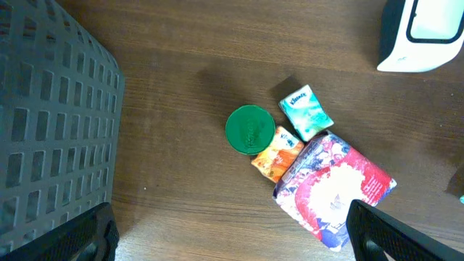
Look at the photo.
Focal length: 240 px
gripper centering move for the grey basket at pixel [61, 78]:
6.9 in left, then 0.6 in up
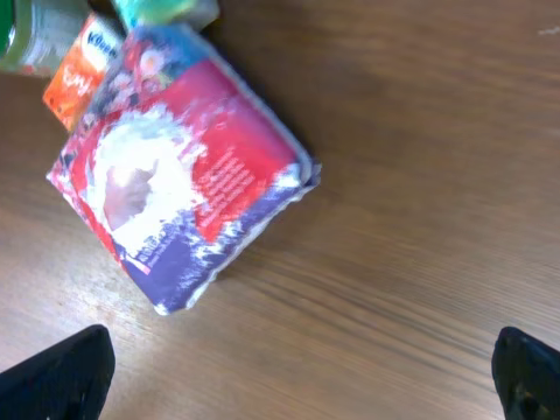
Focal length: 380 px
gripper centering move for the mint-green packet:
2.4 in left, then 3.2 in up
